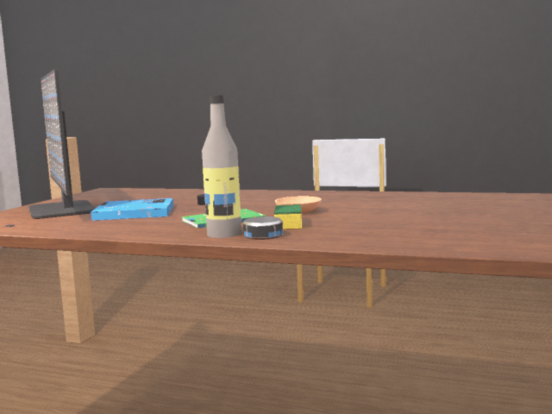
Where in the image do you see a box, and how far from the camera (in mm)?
(133, 209), 1654 mm

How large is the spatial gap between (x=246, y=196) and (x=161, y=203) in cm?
31.7

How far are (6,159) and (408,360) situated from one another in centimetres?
389.5

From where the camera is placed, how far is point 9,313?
11.455 ft

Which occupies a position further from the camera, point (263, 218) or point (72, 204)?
point (72, 204)

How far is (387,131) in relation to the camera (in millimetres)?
4218

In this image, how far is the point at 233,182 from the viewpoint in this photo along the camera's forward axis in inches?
53.58

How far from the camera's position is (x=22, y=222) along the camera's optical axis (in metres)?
1.668

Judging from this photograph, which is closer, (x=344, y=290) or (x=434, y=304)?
(x=434, y=304)

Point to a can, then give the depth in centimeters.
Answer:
(263, 228), 132.6 centimeters

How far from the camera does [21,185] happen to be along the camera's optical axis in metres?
5.346

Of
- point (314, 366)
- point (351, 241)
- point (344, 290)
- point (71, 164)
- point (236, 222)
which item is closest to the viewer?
point (351, 241)

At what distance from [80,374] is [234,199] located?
5.369ft

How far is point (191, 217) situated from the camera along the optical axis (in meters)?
1.569

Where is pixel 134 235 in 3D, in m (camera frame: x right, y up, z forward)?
(-0.320, -0.063, 1.440)

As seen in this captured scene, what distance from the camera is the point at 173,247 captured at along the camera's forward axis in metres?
1.337

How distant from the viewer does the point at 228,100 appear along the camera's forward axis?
179.93 inches

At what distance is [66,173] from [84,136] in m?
3.641

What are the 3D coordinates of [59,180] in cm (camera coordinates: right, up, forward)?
(-58.4, 7.1, 172.5)
